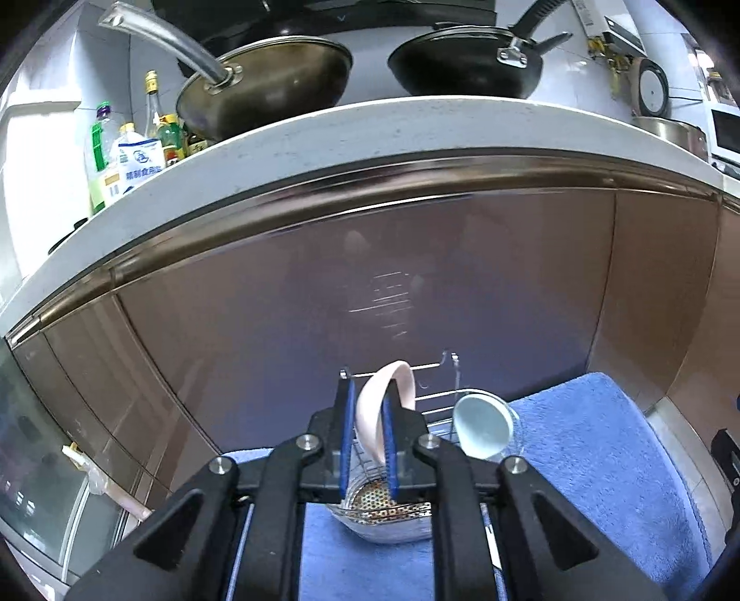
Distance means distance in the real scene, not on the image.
Point 458,198 and point 348,242 are 95 millimeters apart.
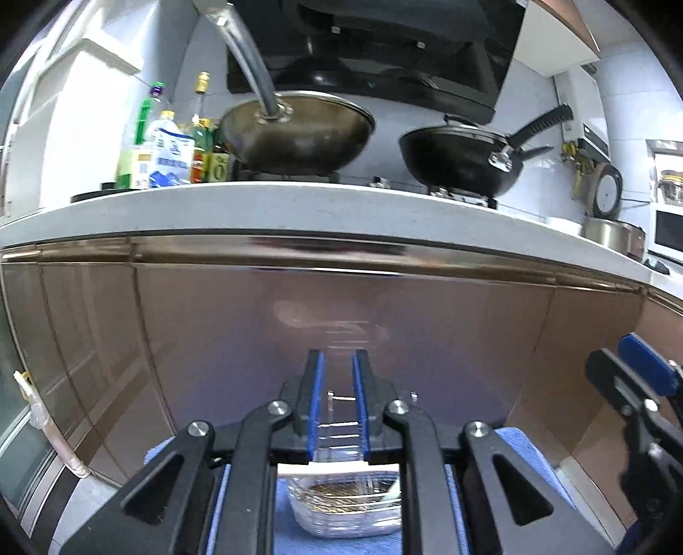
Point 310,409 and point 319,261 are 181 millimeters apart.
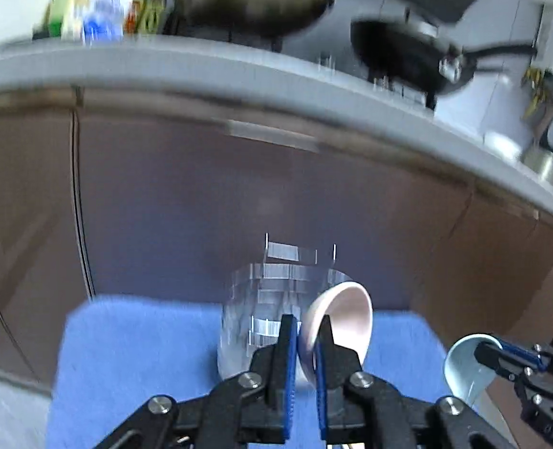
Point 189,327 and point 186,359 are 54 millimeters apart.
